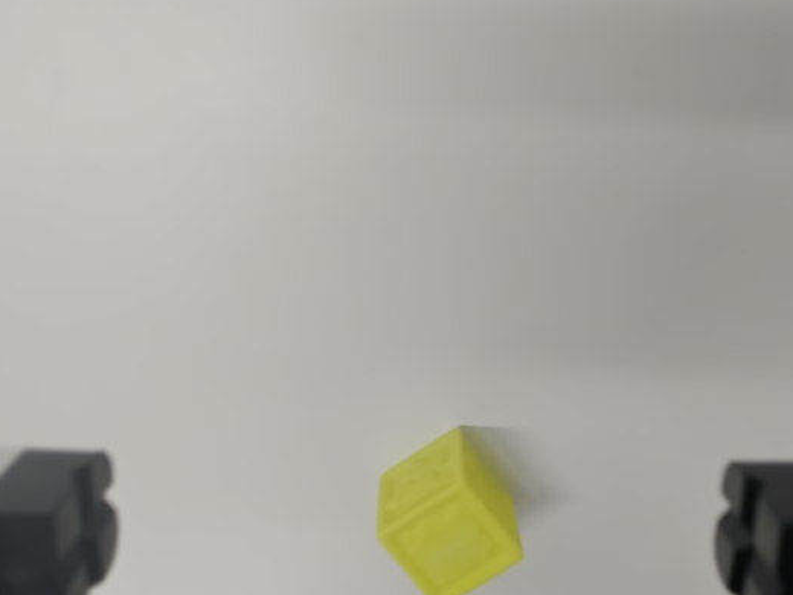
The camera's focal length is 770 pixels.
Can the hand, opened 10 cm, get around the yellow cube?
yes
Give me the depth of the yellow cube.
~39 cm
